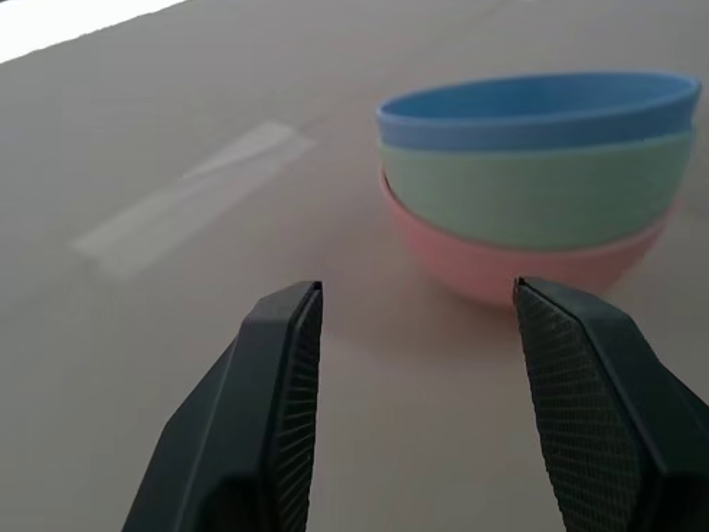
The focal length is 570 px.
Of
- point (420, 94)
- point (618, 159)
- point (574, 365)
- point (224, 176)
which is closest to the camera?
point (574, 365)

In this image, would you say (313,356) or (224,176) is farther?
(224,176)

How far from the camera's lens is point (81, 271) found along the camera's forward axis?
31.8 centimetres

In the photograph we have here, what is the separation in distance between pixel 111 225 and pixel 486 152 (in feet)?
0.810

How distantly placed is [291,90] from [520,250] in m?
0.328

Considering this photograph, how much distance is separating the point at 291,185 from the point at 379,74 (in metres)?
0.188

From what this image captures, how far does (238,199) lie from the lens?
0.362 metres

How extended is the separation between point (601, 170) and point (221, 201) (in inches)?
9.36

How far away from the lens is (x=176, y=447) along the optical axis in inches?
2.54

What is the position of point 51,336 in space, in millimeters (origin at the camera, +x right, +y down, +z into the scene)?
(-147, 34, 278)

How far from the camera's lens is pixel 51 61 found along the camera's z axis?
601 mm

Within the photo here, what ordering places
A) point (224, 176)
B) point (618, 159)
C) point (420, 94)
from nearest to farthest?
1. point (618, 159)
2. point (420, 94)
3. point (224, 176)

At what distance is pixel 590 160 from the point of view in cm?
19.6

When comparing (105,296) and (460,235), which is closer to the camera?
(460,235)

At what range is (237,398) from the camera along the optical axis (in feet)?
0.219

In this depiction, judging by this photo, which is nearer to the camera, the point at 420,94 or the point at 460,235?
the point at 460,235

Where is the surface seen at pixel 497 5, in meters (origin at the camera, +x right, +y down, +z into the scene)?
(0.165, -0.301, 0.637)

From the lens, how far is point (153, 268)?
1.036 feet

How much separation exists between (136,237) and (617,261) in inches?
10.33

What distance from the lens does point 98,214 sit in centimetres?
36.3

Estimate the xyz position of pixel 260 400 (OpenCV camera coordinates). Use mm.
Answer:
(-11, 15, 66)

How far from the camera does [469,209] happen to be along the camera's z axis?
0.716 feet

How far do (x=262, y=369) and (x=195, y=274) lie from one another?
25.0 centimetres
